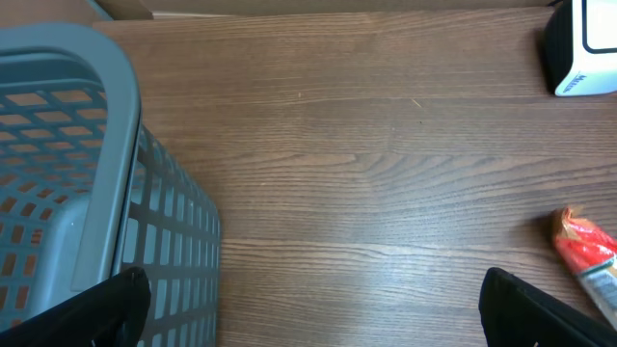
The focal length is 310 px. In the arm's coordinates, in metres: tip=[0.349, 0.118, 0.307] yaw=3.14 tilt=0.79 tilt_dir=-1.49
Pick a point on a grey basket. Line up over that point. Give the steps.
Grey basket: at (108, 211)
Where the gripper would land: (329, 283)
Error right in the image ~ -0.099 m
Error up in the image ~ 0.032 m
Image right, in the arm's axes = (cos(yaw), sin(yaw)) = (cos(3.14), sin(3.14)) = (-1.000, 0.002)
Image up, in the arm's axes = (-sin(yaw), cos(yaw)) = (-0.002, -1.000)
Move = error right * image right + error up * image up = -0.099 * (-1.000, 0.002) + 0.032 * (-0.002, -1.000) = (0.099, -0.032) m
Goal = tip + move = (0.349, 0.118) + (0.099, -0.032) = (0.448, 0.086) m
Length of the move = sqrt(0.099**2 + (-0.032)**2) = 0.104 m
Lined up to begin with (within 0.02 m)? 0.104 >= 0.02, so no
